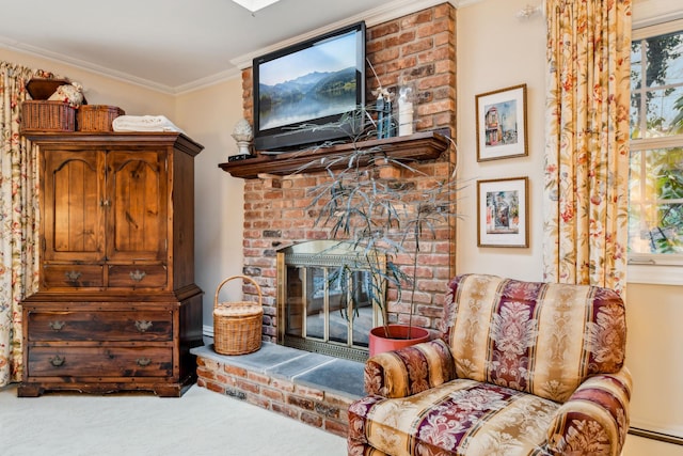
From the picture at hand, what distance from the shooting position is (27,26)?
2.69 metres

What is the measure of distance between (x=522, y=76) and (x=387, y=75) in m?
0.80

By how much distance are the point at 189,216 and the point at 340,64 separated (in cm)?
162

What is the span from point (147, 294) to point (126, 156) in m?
0.98

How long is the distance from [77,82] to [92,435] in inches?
102

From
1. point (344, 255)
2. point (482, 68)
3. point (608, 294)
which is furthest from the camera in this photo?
point (344, 255)

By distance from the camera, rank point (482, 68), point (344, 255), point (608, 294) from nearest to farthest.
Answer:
point (608, 294) → point (482, 68) → point (344, 255)

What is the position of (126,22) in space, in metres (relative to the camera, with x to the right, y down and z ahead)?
(-1.44, -1.37, 2.66)

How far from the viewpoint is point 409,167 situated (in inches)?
93.9

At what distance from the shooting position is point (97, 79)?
3.43 metres

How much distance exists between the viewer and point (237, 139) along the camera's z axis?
315cm

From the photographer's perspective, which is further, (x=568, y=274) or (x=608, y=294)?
(x=568, y=274)

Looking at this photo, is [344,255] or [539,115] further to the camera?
[344,255]

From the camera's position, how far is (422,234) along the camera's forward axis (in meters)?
2.41

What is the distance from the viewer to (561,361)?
158 centimetres

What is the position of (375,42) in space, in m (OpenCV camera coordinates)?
(0.22, -1.21, 2.60)

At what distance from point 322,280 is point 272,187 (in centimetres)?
83

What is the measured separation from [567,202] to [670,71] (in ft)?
2.81

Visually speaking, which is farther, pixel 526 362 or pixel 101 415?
pixel 101 415

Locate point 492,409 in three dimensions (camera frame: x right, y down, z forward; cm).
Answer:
(55, 66, 144)

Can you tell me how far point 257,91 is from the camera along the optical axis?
304 centimetres

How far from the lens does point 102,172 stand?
2.80m

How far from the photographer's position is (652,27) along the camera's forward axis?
196 cm
